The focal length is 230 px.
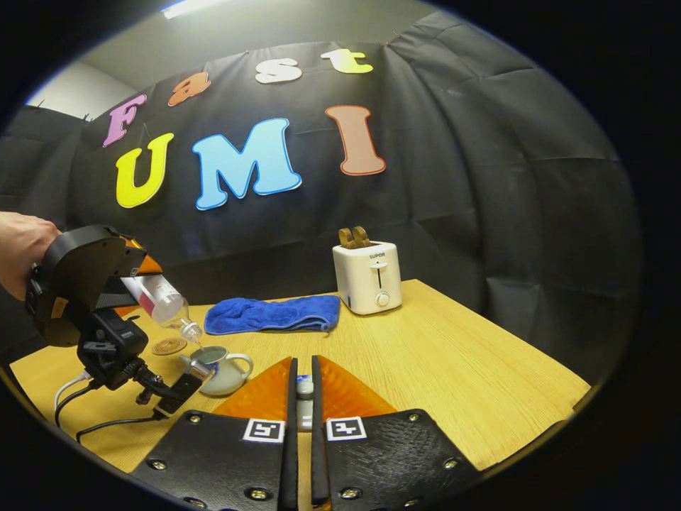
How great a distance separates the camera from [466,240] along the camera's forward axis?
604mm

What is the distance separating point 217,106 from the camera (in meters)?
0.590

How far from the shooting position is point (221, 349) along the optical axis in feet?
0.832

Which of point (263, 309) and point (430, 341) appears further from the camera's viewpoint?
point (263, 309)

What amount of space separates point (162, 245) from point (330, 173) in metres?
0.644

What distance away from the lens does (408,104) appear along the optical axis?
63.2 centimetres

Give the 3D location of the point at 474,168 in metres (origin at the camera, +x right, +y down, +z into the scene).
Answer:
(0.412, -0.289, 0.538)

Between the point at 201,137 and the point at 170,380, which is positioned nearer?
the point at 170,380

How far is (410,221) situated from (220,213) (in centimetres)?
60.3

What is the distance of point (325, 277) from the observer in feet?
2.263

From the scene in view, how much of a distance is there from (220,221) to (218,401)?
1.941ft

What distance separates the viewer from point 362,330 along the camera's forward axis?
0.413 m

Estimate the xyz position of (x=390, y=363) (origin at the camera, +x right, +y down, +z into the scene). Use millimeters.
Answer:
(77, 171, 284)

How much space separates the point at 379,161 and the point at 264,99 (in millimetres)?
497

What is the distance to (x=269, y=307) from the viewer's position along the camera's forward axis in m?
0.522

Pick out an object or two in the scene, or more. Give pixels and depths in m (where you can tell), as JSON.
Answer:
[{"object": "folded blue cloth", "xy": [272, 314], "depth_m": 0.486}, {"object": "white toaster", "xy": [367, 277], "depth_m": 0.464}, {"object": "small teapot lid", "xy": [305, 389]}, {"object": "bottle", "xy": [159, 298]}, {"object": "wooden table", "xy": [450, 355], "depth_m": 0.268}]

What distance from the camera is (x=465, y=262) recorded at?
613 millimetres

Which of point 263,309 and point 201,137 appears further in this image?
point 201,137
